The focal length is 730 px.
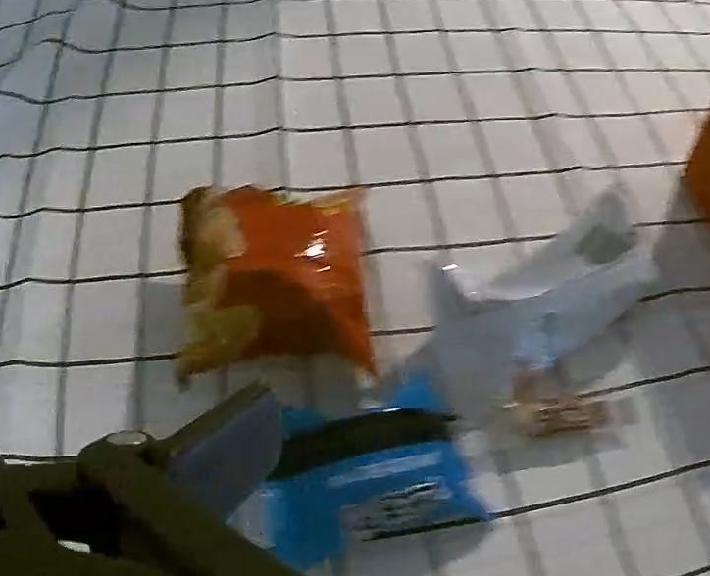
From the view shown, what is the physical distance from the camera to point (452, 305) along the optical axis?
312 mm

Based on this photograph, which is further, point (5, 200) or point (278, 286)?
point (5, 200)

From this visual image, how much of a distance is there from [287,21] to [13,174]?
8.43 inches

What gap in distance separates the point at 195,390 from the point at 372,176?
0.155 m

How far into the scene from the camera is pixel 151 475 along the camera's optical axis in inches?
3.70

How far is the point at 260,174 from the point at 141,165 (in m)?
0.070

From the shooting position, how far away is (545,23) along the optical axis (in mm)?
497

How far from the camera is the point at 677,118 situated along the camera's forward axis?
441mm

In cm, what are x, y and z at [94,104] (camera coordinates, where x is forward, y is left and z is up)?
(42.9, 16.6, 10.8)

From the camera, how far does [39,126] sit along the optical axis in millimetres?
418

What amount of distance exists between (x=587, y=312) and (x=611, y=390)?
40mm

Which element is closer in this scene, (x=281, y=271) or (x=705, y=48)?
(x=281, y=271)

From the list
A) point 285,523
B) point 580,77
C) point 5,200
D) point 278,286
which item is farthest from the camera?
point 580,77

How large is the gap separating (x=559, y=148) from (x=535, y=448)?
0.195m

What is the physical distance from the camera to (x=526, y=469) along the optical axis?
29.9cm

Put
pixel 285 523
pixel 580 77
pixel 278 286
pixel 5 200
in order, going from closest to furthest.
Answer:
1. pixel 285 523
2. pixel 278 286
3. pixel 5 200
4. pixel 580 77

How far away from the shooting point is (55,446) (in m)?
0.301

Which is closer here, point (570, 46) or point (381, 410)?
point (381, 410)

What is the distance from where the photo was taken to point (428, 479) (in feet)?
0.883

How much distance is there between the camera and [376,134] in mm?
419

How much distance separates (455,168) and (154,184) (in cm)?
16.8

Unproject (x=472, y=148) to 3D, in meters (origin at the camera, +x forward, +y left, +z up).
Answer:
(0.416, -0.067, 0.081)

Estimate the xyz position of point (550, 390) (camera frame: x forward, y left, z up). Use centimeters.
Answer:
(32.2, -8.7, -4.7)
